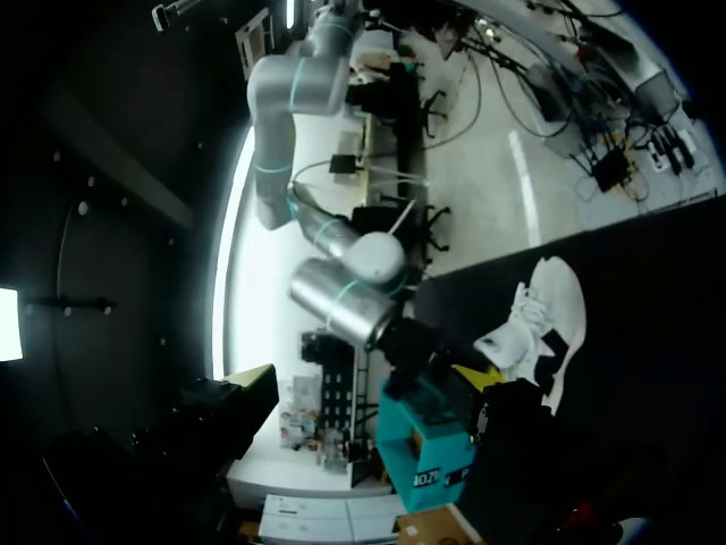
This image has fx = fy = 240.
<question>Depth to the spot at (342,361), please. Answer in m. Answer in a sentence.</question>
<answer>I'd say 2.72 metres.</answer>
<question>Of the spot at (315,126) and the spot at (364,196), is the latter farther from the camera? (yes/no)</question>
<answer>no</answer>
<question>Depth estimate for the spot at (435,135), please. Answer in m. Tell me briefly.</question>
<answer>2.45 metres from the camera.</answer>
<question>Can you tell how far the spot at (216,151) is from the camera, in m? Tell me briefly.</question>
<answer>Around 2.72 metres.</answer>
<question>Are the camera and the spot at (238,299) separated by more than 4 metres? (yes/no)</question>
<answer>no</answer>
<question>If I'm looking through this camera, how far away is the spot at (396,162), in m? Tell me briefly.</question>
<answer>3.58 metres.</answer>
